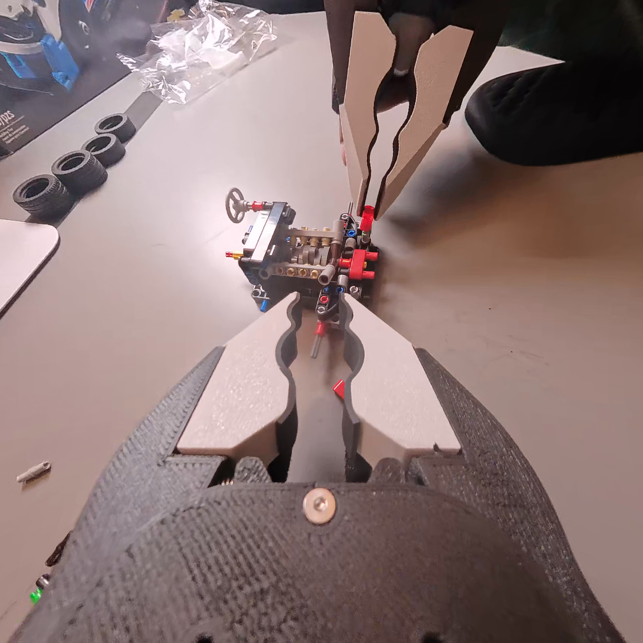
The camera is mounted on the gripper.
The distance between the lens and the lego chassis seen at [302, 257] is 18 centimetres.
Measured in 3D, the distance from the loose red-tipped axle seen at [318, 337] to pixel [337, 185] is 16 centimetres.
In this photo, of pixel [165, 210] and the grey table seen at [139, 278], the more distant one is pixel [165, 210].
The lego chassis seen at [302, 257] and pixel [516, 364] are 15 centimetres apart.
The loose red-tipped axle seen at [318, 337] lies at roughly 17 centimetres from the camera.
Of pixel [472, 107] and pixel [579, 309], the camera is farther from pixel [472, 107].
